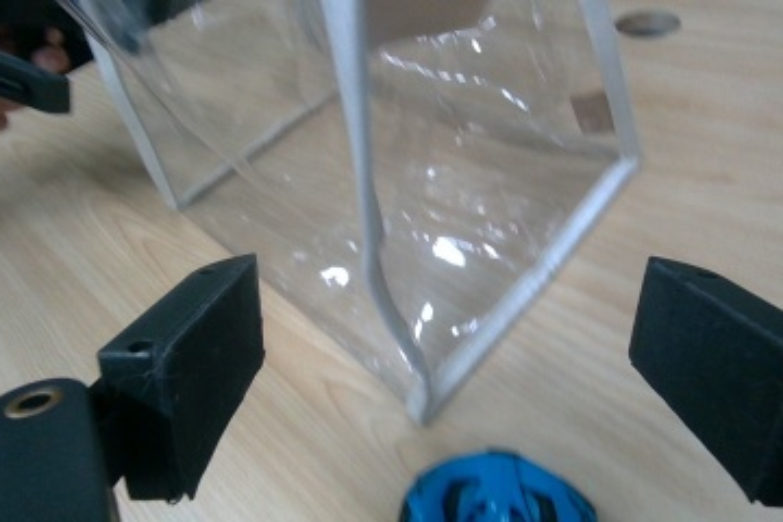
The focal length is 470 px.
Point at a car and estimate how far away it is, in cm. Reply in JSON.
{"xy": [499, 494], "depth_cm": 16.3}
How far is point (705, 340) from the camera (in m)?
0.074
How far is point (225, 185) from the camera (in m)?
0.351
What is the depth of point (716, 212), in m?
0.253
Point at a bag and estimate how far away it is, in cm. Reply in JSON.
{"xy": [462, 218], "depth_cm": 28.3}
